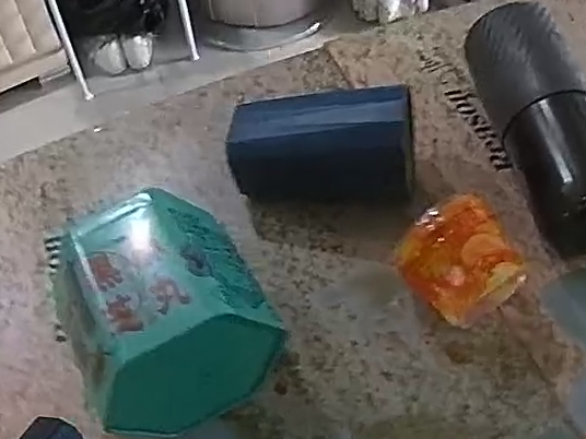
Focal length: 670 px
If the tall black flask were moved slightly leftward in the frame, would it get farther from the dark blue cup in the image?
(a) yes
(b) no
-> (b) no
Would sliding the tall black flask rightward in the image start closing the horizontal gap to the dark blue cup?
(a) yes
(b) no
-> (b) no
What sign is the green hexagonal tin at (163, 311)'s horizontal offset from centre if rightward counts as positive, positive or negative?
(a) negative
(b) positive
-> (a) negative
